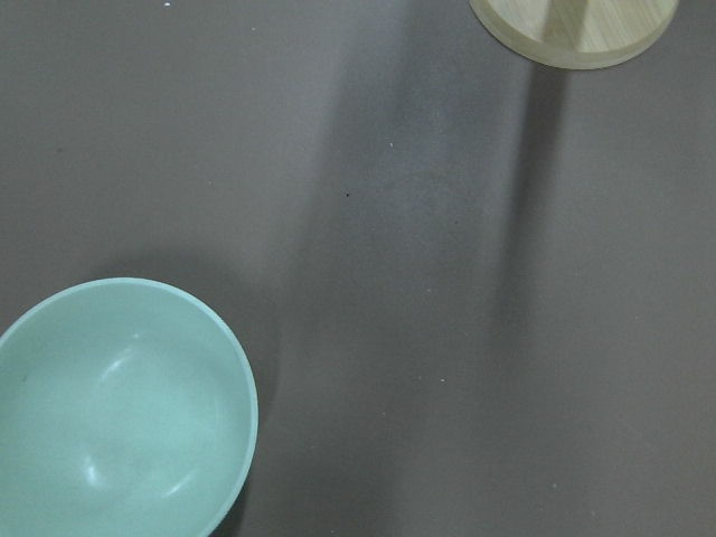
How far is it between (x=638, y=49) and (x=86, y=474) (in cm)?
42.1

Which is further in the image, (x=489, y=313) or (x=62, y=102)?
(x=62, y=102)

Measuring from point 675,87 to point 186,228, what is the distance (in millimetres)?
329

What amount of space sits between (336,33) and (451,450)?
10.78 inches

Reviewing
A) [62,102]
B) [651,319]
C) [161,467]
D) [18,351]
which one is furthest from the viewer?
[62,102]

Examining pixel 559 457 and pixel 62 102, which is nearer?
pixel 559 457

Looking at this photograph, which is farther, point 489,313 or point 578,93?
point 578,93

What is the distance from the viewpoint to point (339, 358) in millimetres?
299

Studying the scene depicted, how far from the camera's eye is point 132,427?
0.931 feet

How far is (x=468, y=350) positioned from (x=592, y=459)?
9.0 centimetres

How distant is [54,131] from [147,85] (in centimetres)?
6.5

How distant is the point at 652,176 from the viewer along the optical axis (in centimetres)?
32.6

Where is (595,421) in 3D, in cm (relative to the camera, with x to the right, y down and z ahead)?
(13.4, 8.7, 29.2)

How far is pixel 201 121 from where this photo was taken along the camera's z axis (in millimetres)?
331

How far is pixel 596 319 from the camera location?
12.03 inches

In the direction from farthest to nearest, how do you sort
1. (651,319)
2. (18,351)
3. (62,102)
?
(62,102), (651,319), (18,351)

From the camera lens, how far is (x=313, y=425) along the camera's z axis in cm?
29.0

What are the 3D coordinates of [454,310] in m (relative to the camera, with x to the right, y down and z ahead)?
(0.056, 0.026, 0.306)

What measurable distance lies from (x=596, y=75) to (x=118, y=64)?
0.316 metres

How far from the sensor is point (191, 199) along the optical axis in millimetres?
319

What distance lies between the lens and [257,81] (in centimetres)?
33.8

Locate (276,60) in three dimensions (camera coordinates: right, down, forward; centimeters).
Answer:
(-5.4, -13.6, 34.2)

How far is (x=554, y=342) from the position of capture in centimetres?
30.2
